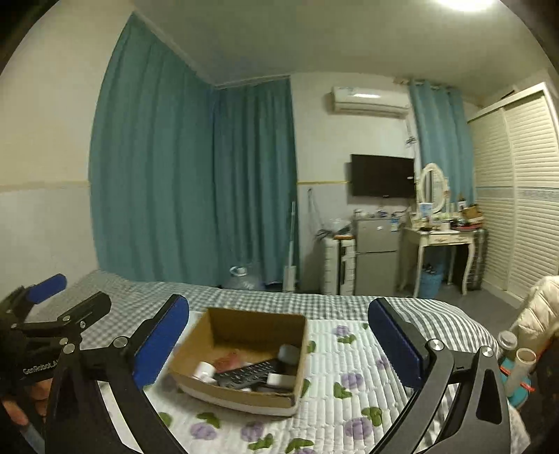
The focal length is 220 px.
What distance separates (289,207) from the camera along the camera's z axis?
2300 millimetres

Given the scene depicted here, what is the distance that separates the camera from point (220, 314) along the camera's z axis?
0.45m

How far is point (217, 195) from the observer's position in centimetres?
234.9

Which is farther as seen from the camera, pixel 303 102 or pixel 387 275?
pixel 303 102

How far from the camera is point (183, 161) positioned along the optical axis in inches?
67.47

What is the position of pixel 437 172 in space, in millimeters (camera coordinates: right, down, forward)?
(1723, -676, 1812)

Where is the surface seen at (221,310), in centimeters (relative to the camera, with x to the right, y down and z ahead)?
(-12.8, 16.9, 44.3)

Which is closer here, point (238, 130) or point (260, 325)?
point (260, 325)

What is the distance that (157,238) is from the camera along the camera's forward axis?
1376 millimetres

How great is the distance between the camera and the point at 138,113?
106.3 cm

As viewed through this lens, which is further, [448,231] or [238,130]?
[238,130]

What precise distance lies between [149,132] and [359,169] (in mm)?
1928

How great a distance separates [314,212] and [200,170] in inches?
50.09

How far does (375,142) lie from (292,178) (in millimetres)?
1005

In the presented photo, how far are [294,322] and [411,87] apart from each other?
2852mm

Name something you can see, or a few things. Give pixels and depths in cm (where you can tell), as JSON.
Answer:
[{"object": "white jacket", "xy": [538, 307]}, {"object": "grey checked sheet", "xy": [349, 304], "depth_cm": 61.0}, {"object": "white cylinder", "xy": [204, 371], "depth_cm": 35.1}, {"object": "open cardboard box", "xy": [245, 398], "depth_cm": 26.1}, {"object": "small fridge", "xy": [377, 251], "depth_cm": 181.0}, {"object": "black remote control", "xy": [248, 374], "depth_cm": 33.9}]

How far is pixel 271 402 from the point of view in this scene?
0.838 ft

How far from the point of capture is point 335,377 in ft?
1.14
